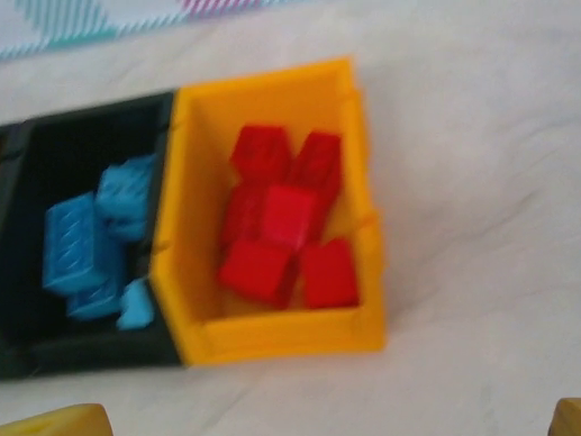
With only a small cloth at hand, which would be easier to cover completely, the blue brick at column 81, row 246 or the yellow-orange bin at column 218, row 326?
The blue brick
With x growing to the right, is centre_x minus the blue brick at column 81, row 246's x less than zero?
No
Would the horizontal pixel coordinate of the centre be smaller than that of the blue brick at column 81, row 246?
No
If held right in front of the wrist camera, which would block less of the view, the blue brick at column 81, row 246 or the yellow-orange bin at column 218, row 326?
The blue brick
